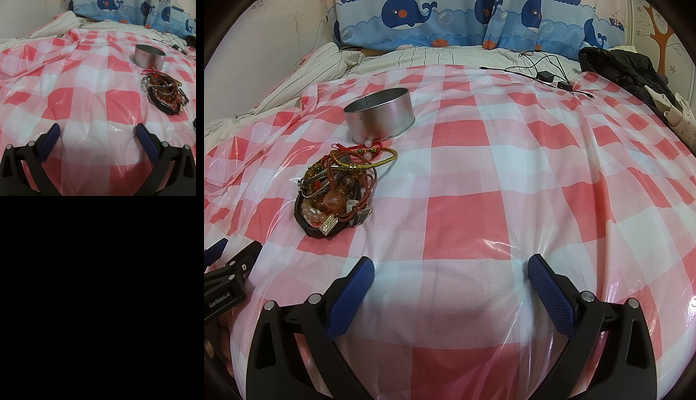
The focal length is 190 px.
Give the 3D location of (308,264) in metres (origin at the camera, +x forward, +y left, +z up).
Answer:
(0.106, 0.106, -0.042)

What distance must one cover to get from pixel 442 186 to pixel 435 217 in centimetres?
3.2

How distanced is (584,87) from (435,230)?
0.691 m

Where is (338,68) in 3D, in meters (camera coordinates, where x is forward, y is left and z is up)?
(0.537, 0.478, 0.589)

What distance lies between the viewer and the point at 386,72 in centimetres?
43.6

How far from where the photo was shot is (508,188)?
0.146m

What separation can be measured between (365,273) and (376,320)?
0.090 ft

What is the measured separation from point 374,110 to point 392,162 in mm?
84

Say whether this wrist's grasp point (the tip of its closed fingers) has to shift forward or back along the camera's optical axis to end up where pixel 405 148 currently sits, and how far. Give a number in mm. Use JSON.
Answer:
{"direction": "forward", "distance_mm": 55}

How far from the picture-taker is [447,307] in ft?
0.296

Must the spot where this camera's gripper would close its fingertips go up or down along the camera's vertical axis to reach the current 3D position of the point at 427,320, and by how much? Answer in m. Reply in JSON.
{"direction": "down", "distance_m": 0.023}

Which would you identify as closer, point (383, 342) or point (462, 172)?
point (383, 342)

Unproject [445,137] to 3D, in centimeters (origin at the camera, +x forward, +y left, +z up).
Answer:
(18.8, 0.6, 7.2)

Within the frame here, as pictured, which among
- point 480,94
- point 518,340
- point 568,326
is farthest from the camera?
point 480,94

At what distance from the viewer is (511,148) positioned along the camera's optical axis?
174 mm

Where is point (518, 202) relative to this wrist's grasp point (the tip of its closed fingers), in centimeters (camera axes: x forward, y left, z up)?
(0.7, -4.9, 3.9)

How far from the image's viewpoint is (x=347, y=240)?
12.2 cm

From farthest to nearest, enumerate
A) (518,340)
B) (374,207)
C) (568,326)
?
(374,207)
(518,340)
(568,326)

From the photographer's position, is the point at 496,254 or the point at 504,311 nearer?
the point at 504,311

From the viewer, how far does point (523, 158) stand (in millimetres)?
165

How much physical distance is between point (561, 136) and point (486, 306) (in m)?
0.193

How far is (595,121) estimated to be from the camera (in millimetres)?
198

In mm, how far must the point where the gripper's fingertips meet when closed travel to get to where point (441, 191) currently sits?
53

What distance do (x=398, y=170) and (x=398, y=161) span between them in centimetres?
1.2

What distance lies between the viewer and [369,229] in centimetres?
12.6

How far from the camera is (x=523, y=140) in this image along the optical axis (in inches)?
7.17
